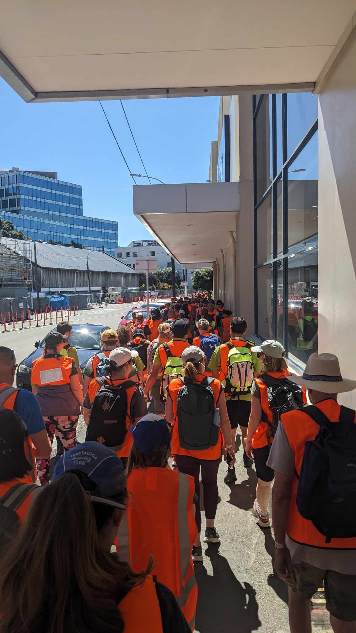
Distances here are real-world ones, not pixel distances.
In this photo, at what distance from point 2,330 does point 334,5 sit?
2726cm

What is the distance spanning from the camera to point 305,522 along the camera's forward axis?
2191 mm

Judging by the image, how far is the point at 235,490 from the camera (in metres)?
4.66

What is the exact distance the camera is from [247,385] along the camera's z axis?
4703mm

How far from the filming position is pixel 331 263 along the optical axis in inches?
159

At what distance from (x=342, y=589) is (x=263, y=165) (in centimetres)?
985

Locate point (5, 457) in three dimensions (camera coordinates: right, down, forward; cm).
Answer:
(-96, 79, 229)

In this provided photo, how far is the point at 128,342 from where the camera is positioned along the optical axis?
621cm

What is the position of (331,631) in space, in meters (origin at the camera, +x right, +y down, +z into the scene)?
(1.00, 2.06, 2.69)

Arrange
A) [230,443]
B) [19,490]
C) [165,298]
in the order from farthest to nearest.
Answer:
[165,298] → [230,443] → [19,490]

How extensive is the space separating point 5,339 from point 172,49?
66.1 feet

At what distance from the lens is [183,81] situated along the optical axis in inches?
171

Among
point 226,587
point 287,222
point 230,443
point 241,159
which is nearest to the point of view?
point 226,587

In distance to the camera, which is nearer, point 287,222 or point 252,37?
point 252,37

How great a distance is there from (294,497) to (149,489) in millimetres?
803

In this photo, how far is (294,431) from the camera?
221 cm

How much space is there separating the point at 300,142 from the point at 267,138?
3.77 metres

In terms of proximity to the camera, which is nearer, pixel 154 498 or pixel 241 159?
pixel 154 498

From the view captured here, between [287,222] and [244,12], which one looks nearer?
[244,12]

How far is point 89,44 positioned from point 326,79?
229 centimetres

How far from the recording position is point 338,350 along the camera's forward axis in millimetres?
3848

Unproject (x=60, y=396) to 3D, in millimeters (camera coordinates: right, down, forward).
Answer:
(-1350, 911, 4707)

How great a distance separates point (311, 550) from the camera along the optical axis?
7.07ft
